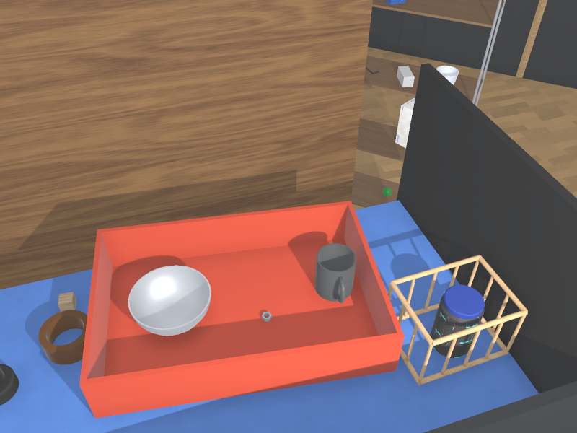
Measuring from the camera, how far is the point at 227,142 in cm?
161.4

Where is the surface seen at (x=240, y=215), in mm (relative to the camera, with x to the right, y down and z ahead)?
(-113, -3, 1297)

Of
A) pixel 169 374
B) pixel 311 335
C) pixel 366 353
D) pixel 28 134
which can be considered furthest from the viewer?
pixel 28 134

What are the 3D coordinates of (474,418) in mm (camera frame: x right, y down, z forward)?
(284, 308, 839)

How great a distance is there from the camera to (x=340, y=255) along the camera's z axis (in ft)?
4.18

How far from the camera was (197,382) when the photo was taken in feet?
3.38

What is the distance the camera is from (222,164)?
1660mm

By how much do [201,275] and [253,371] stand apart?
0.28 metres

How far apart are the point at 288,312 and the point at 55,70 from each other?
80.2cm

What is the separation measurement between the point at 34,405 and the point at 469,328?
85.0 centimetres

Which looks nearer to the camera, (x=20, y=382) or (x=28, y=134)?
(x=20, y=382)

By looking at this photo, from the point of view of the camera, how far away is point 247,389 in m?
1.08

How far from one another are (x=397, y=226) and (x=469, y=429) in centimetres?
68.4

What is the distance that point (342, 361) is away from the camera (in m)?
1.07

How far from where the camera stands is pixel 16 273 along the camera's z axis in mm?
1684

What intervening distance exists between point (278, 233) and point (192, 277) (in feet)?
0.80

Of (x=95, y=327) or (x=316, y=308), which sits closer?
(x=95, y=327)

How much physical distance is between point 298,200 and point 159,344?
82.4 centimetres

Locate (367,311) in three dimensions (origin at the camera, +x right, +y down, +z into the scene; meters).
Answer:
(0.178, 0.214, 1.237)

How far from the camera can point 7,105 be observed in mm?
1337

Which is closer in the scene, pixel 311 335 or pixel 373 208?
pixel 311 335

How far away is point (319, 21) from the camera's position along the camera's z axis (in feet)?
4.77

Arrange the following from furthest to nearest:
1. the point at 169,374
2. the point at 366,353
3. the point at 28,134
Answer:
the point at 28,134 > the point at 366,353 > the point at 169,374
